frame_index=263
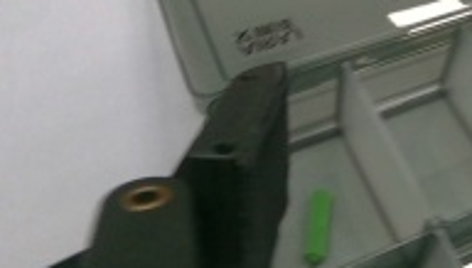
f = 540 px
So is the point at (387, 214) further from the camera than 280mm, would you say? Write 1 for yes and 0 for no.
0
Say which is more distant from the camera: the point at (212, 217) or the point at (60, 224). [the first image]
point at (60, 224)
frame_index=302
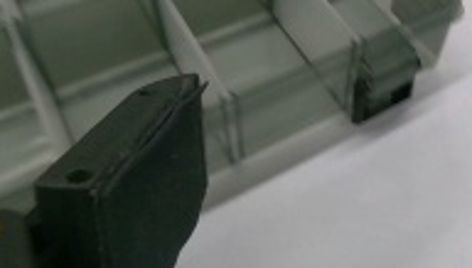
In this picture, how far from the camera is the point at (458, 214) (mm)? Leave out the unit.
182
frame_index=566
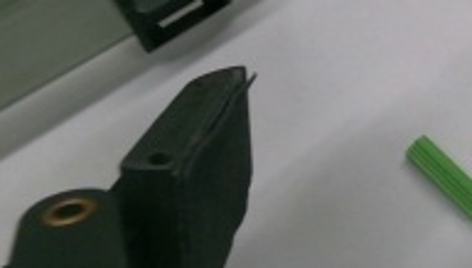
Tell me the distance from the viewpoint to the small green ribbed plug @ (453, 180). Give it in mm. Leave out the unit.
121
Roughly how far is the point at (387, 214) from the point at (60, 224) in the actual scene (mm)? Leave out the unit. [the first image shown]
114
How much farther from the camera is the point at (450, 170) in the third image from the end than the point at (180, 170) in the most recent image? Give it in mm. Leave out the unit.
127
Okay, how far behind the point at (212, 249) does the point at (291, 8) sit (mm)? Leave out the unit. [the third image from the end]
156
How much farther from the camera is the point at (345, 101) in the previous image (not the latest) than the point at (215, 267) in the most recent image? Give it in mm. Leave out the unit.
116
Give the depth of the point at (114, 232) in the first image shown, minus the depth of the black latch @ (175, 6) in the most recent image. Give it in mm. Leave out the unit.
-69
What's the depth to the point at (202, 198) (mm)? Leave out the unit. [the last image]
76
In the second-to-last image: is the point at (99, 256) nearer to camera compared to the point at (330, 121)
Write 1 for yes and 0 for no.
1
